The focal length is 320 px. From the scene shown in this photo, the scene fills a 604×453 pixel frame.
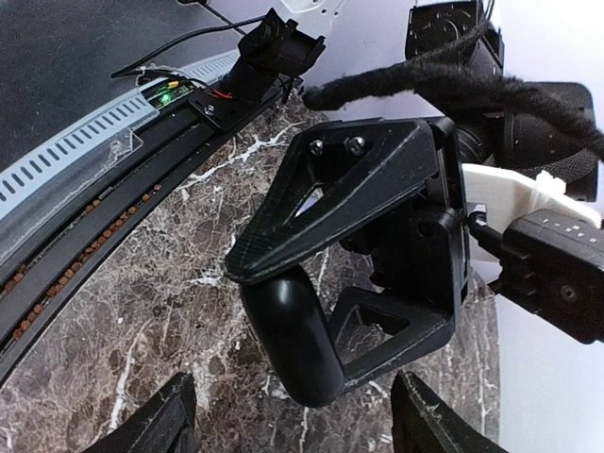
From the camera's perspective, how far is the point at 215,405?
232 millimetres

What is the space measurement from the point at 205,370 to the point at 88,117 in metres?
0.276

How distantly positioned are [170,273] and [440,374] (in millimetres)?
413

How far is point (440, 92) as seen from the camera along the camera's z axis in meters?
0.181

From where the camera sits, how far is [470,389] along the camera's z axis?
45.8cm

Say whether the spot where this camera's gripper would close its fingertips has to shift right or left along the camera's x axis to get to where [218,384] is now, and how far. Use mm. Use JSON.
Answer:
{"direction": "left", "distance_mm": 62}

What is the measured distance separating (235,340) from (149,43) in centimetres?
41.8

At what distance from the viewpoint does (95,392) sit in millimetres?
183

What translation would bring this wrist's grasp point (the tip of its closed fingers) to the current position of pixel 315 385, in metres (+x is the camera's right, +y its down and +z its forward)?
(0.008, 0.003, 0.009)

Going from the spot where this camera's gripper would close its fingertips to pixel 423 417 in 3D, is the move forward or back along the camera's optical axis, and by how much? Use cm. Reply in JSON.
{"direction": "back", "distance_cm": 2.9}

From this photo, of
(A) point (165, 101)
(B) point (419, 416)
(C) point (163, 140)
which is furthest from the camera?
(A) point (165, 101)

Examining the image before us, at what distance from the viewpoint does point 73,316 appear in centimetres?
19.9

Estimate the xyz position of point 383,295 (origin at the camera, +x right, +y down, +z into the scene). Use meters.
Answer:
(0.049, 0.037, 0.168)

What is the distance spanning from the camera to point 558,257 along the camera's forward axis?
0.265 feet

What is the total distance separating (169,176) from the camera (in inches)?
12.77

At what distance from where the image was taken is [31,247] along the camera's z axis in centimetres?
19.8

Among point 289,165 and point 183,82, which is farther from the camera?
point 183,82

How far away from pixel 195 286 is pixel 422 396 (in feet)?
0.780

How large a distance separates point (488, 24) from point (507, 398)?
0.695 meters

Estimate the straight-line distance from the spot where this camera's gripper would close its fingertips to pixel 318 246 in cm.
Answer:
4.7

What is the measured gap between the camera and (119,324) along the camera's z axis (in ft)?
0.720

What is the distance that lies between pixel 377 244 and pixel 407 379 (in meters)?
0.088

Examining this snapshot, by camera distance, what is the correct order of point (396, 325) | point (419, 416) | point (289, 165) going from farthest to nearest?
point (396, 325) > point (289, 165) > point (419, 416)

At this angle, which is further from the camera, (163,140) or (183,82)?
(183,82)

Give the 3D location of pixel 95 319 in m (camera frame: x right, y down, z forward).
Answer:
(-0.151, 0.070, 0.209)

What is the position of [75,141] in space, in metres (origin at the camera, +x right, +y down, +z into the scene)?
(-0.213, -0.084, 0.260)

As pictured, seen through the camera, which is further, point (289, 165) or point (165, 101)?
point (165, 101)
